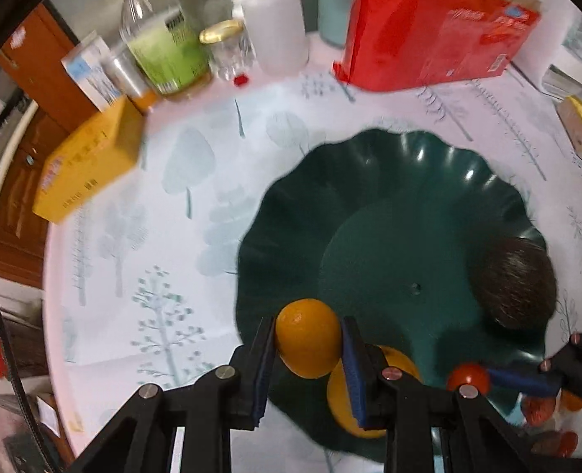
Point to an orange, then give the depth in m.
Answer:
(308, 338), 0.099 m

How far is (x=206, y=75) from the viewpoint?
26.5 centimetres

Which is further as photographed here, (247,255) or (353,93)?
(353,93)

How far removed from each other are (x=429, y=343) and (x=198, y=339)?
0.545ft

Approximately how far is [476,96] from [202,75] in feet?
1.088

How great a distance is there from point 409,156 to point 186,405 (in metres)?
0.206

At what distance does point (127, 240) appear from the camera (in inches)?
8.52

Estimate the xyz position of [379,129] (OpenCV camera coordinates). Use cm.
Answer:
(6.7, -8.4, 17.9)

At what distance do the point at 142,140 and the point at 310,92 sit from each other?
20.5 centimetres

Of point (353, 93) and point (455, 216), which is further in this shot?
point (353, 93)

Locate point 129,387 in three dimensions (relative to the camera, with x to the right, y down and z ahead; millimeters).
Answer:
(-148, 130, 168)

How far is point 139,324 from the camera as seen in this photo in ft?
0.610

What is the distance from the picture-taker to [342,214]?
0.182 metres

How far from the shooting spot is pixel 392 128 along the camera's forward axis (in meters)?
0.212

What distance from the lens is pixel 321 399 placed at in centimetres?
13.4

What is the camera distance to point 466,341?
0.139 m

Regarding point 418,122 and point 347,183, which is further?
point 418,122

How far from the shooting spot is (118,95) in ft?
0.821
